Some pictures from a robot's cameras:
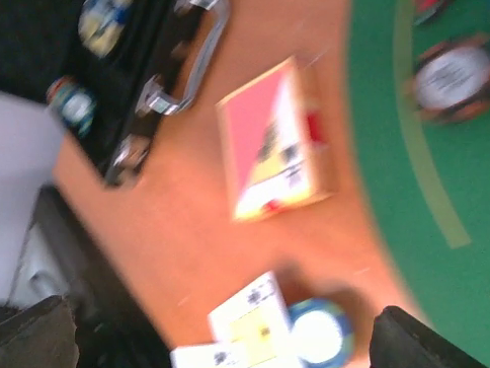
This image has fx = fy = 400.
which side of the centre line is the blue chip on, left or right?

Right

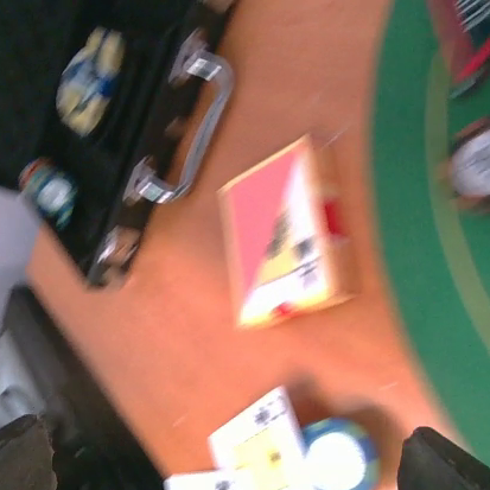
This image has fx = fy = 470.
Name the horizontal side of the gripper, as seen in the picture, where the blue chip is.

Right

